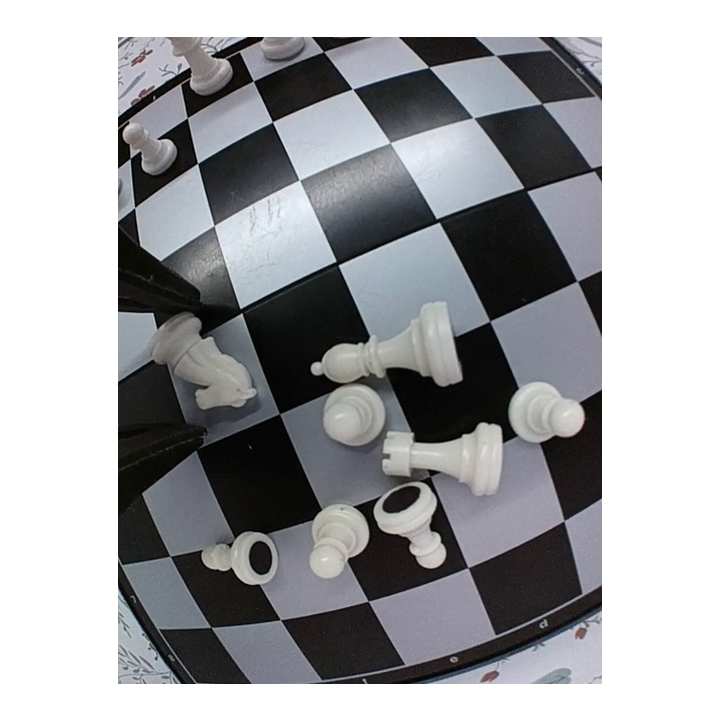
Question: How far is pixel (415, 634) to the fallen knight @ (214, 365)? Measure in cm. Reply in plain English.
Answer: About 10.2 cm apart.

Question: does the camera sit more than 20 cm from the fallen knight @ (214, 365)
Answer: No.

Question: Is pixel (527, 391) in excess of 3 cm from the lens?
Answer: Yes.

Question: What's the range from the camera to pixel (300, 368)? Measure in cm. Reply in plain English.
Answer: 9.3 cm, roughly.

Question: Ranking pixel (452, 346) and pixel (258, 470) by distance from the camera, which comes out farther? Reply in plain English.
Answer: The farther one is pixel (258, 470).

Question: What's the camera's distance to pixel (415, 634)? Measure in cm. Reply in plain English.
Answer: The depth is 8.4 cm.

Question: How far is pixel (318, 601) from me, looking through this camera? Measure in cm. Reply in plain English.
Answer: 8.9 cm from the camera.

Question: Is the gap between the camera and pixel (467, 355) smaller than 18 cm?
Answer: Yes.

